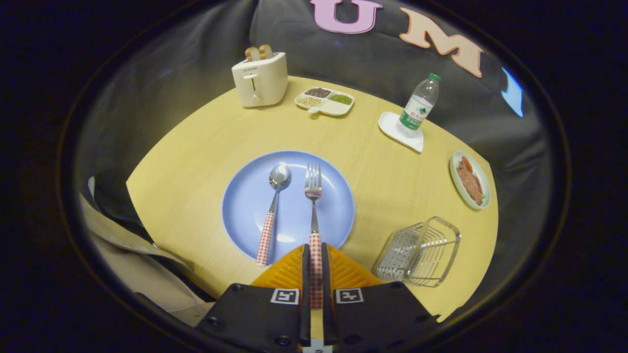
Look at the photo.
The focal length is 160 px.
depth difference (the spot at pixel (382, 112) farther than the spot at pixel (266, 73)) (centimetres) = 14
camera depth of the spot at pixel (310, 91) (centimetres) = 43
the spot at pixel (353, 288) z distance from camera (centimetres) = 7
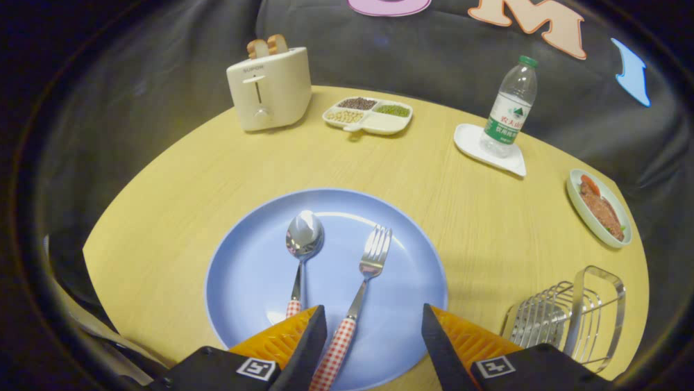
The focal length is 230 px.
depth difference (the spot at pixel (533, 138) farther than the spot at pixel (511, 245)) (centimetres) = 21
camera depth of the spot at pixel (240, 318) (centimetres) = 16
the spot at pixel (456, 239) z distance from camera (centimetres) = 22
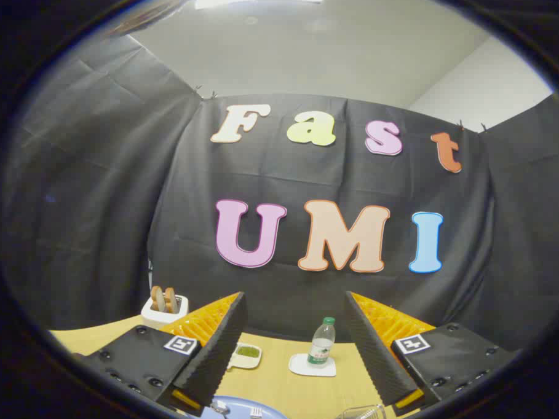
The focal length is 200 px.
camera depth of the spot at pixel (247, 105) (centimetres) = 106
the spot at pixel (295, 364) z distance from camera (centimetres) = 43
